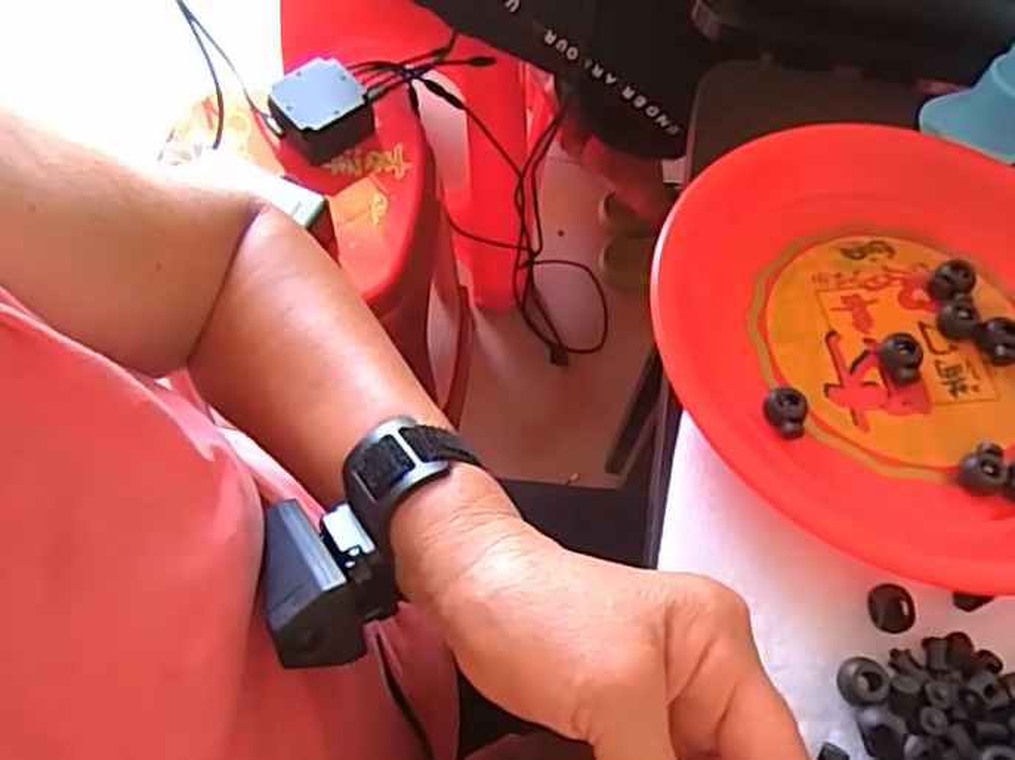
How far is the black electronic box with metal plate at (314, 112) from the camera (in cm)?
81.1
